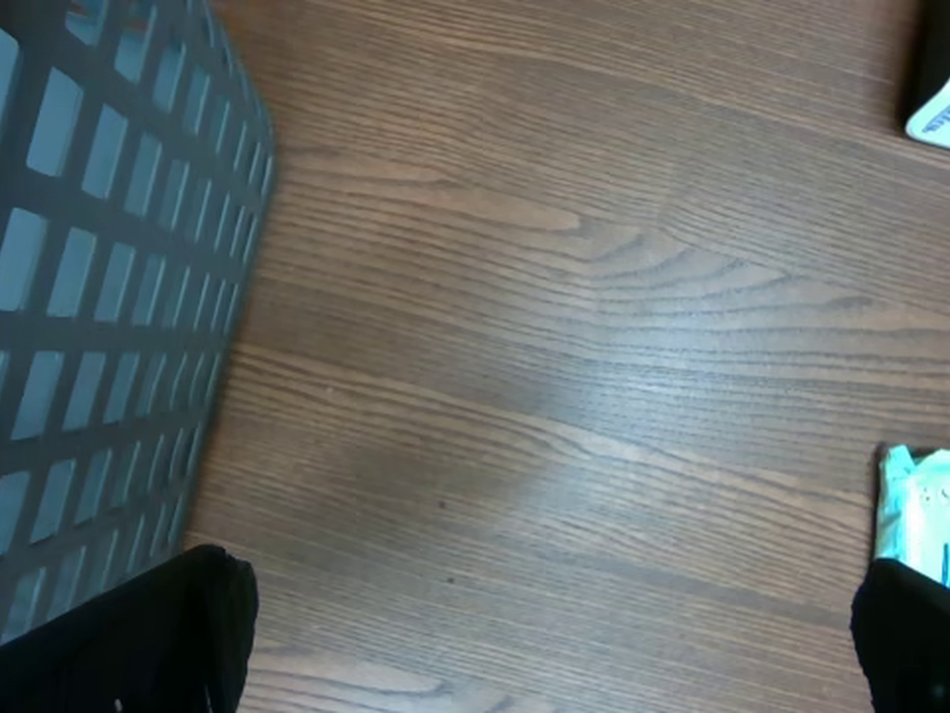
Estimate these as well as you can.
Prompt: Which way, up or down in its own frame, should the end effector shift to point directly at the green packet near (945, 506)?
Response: Move down.

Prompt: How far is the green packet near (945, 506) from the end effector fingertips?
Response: Something like 367 mm.

